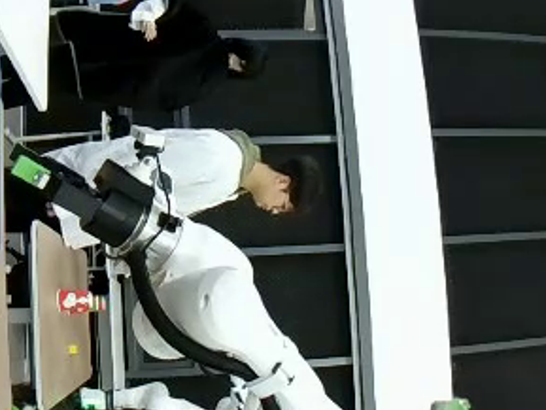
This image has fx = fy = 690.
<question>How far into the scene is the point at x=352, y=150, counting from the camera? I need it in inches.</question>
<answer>170.6 inches</answer>
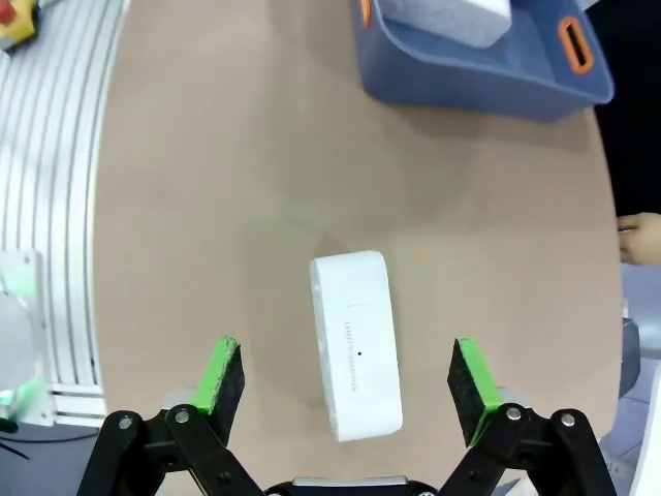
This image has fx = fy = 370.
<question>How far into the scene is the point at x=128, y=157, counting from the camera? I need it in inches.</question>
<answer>11.6 inches</answer>
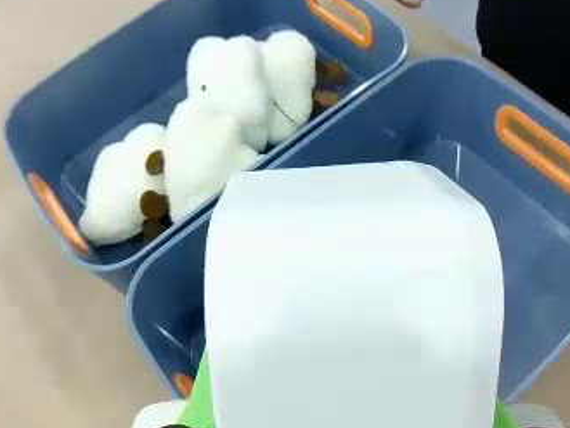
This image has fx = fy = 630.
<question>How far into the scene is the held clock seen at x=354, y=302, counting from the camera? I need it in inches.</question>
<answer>3.6 inches</answer>
